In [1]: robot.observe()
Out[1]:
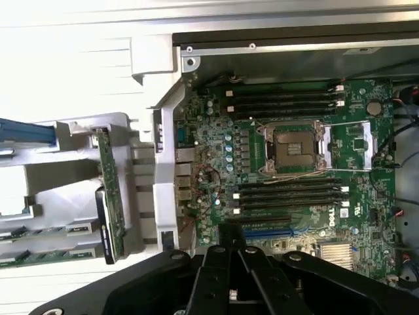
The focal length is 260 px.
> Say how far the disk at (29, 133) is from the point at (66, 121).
3.4 in
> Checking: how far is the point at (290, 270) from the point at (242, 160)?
10.4 in
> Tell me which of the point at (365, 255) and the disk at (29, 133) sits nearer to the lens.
The disk at (29, 133)
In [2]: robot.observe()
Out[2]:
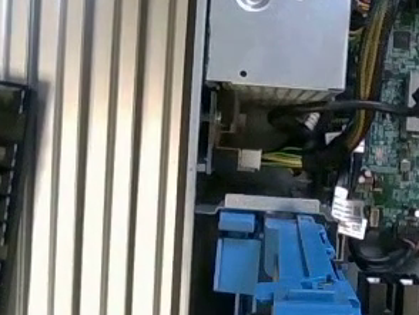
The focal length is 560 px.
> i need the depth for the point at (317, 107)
12.4 in
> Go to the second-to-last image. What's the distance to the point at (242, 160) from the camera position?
14.2 in
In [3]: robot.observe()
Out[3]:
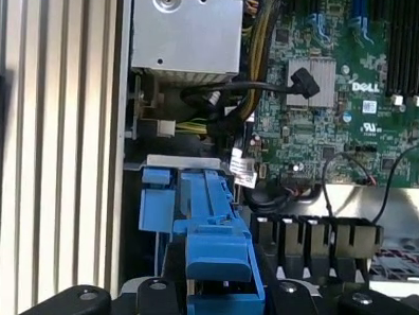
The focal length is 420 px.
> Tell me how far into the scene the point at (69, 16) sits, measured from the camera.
15.5 in
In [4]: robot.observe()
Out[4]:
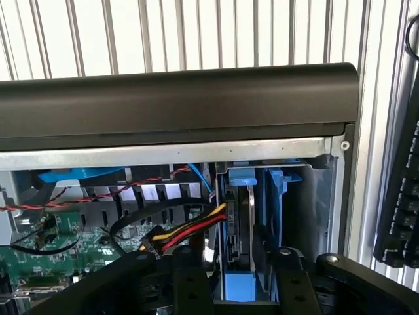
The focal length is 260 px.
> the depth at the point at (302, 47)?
11.4 in
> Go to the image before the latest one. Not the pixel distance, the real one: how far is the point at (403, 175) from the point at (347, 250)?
5.0 in
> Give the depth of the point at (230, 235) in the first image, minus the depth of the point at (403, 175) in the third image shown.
-11.2 in
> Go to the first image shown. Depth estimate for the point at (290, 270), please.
4.0 in
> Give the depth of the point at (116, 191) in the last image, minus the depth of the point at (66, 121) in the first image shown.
-5.6 in
